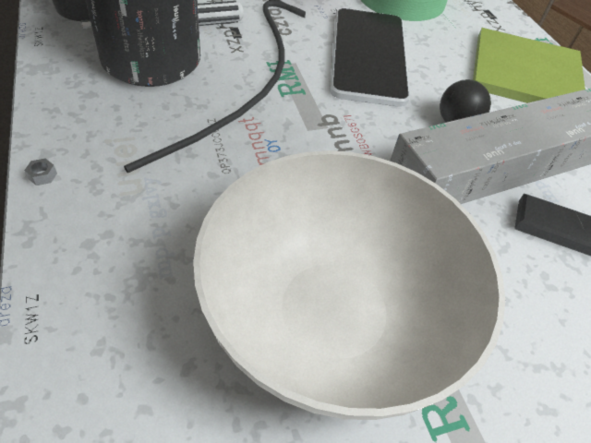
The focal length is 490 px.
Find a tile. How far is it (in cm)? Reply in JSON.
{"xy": [525, 67], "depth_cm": 46.5}
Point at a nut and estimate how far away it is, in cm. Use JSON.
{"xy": [40, 167], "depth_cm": 33.7}
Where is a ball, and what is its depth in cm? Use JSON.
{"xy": [464, 101], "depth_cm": 38.3}
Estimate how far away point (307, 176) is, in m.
0.303
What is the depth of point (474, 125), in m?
0.355
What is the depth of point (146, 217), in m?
0.324
